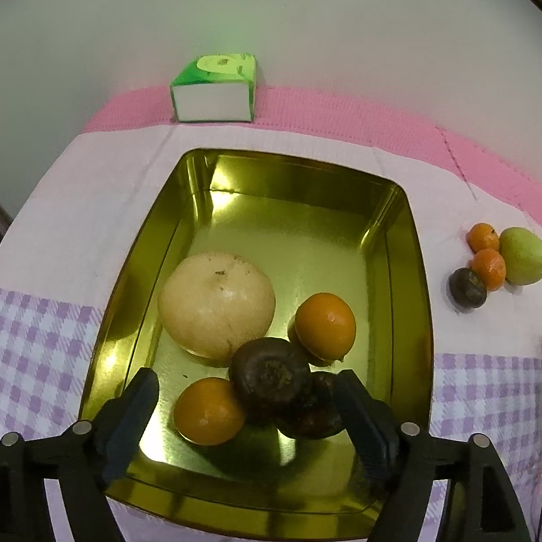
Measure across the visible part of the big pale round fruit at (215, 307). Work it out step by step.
Real size: about 5.8 cm
Edges: (190, 352), (243, 259)
Size in pixels = sqrt((243 - 190)^2 + (352 - 259)^2) = 107 px
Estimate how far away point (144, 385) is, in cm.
9.0
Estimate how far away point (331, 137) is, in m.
0.274
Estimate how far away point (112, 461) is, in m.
0.061
